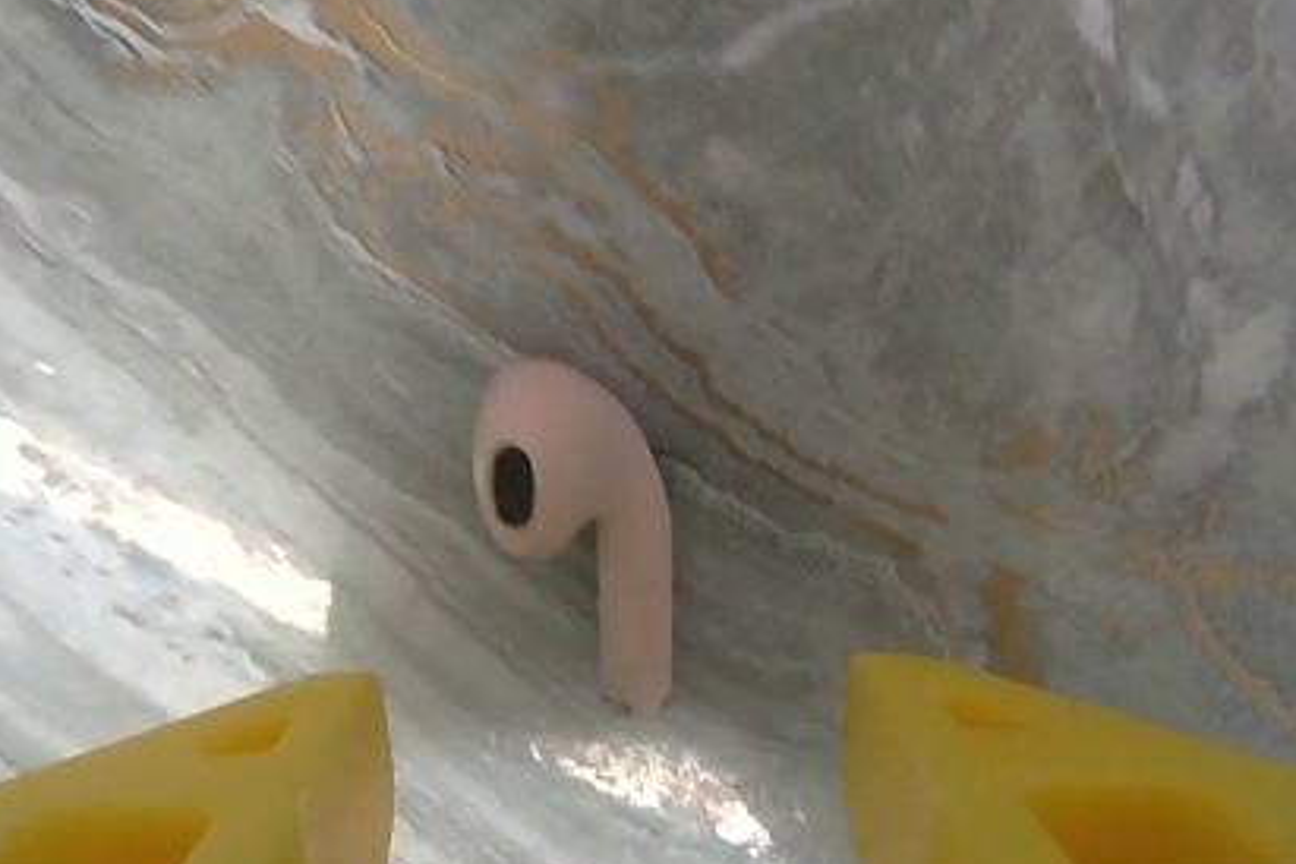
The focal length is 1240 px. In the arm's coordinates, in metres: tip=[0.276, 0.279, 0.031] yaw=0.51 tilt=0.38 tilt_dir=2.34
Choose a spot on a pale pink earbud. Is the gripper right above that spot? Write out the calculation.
Pale pink earbud: pixel (566, 465)
Where the gripper would land: (628, 652)
Offset right in the picture ≈ -0.004 m
Offset up in the picture ≈ 0.019 m
Picture right, in the arm's axes = (cos(yaw), sin(yaw)) = (cos(0.51), sin(0.51)) = (0.873, 0.488)
Picture up, in the arm's axes = (-sin(yaw), cos(yaw)) = (-0.488, 0.873)
Move = offset right * picture right + offset up * picture up = -0.004 * (0.873, 0.488) + 0.019 * (-0.488, 0.873) = (-0.013, 0.015) m
New position = tip + move = (0.276, 0.279) + (-0.013, 0.015) = (0.263, 0.294) m
Distance to move = sqrt((-0.013)^2 + 0.015^2) = 0.01985 m
Lined up (within 0.02 m)? 0.01985 < 0.02, so yes
